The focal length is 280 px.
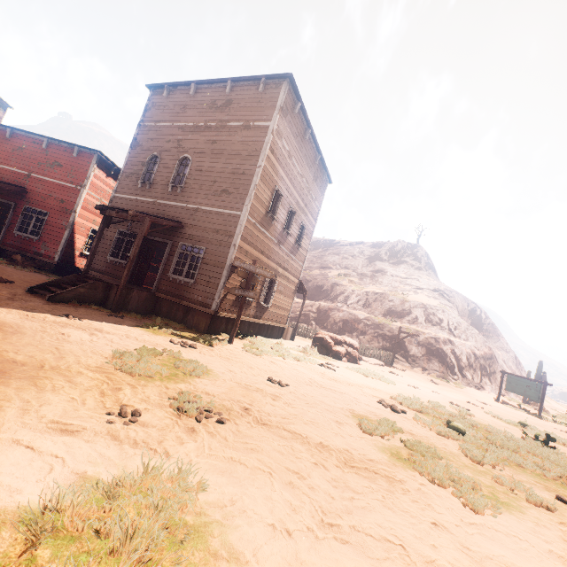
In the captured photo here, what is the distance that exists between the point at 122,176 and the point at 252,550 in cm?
1647

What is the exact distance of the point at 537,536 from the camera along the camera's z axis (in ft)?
11.5

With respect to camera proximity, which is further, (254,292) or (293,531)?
(254,292)

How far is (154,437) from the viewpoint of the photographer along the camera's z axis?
3182mm

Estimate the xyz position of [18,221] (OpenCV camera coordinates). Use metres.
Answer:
(-13.70, -3.22, 14.63)

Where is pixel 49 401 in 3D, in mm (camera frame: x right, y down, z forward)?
(-2711, 1368, 3279)

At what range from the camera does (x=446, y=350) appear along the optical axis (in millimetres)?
24359

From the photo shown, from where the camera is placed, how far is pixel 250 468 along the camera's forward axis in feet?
10.4

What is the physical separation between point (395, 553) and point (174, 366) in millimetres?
4880

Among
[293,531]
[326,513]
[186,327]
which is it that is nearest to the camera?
[293,531]

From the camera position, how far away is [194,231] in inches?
473

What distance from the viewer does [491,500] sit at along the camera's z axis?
4.12 metres

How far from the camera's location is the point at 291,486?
9.95ft

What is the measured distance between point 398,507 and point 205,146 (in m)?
13.8

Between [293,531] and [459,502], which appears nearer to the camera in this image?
[293,531]

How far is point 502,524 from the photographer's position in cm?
355

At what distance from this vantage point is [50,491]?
2.08 m

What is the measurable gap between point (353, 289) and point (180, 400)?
3186 cm

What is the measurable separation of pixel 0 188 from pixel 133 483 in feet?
58.2

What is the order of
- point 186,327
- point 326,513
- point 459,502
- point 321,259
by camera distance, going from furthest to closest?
1. point 321,259
2. point 186,327
3. point 459,502
4. point 326,513

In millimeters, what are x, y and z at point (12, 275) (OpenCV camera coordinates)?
(-10144, -282, 10625)

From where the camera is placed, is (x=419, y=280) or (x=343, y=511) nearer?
(x=343, y=511)

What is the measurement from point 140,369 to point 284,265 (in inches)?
447
